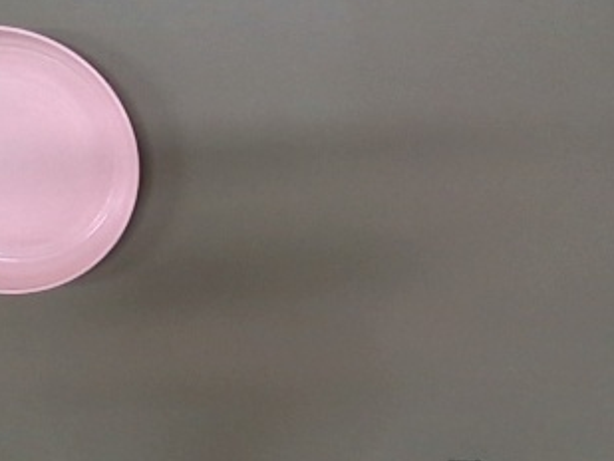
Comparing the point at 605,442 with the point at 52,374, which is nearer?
the point at 52,374

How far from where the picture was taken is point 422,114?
0.572 m

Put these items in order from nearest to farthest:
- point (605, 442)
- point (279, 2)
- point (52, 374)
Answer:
point (279, 2), point (52, 374), point (605, 442)

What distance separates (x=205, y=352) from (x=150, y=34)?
0.253 m

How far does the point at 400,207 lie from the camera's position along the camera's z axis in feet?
1.947

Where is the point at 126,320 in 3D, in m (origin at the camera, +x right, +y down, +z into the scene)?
(-0.143, 0.071, 0.608)

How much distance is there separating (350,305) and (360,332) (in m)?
0.026

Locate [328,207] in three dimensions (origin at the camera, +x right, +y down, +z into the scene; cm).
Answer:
(1.6, -1.8, 59.0)

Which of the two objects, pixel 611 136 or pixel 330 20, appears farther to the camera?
pixel 611 136

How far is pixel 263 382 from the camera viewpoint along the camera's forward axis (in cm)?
63.3

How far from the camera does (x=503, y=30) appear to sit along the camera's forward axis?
0.556 metres

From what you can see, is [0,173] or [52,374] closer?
[0,173]

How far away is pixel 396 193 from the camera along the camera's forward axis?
0.590m

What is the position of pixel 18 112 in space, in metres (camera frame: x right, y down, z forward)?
(-0.210, -0.086, 0.547)

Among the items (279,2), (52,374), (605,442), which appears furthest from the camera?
(605,442)

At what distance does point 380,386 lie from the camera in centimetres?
64.2

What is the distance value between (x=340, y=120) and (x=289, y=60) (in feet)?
0.191

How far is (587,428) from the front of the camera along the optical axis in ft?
2.190

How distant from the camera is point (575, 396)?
0.657 metres

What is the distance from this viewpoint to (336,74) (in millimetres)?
558

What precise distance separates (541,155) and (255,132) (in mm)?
217

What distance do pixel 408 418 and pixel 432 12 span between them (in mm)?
328

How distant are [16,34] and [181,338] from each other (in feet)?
0.862
